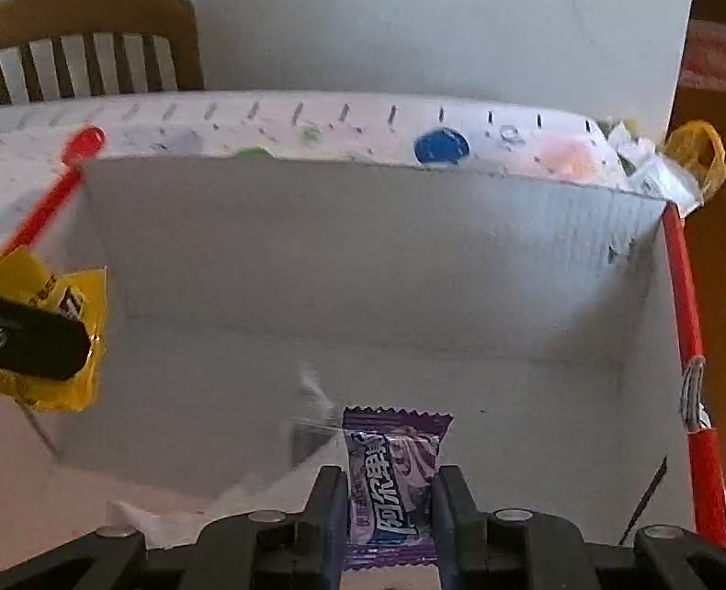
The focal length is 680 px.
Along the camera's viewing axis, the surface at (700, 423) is 0.188 m out.
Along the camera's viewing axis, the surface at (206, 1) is 1.133 m out.
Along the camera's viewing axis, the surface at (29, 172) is 0.504 m out.
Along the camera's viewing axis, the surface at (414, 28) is 1.127 m out.
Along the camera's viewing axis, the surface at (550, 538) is 0.087 m out.
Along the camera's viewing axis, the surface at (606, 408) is 0.308 m out.
